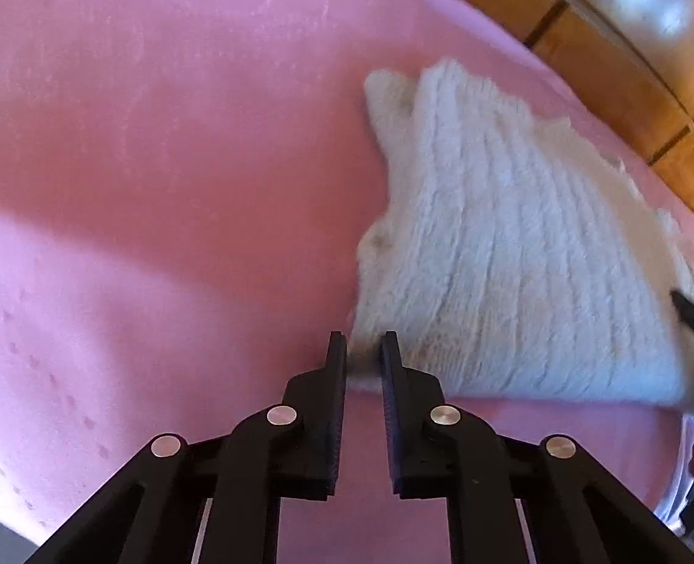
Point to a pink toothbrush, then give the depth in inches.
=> I can't tell, because I don't see any pink toothbrush.
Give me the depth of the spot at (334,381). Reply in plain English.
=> The camera sees the spot at (334,381) at a depth of 3.8 inches.
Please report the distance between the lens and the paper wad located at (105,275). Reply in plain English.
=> I don't see a paper wad.
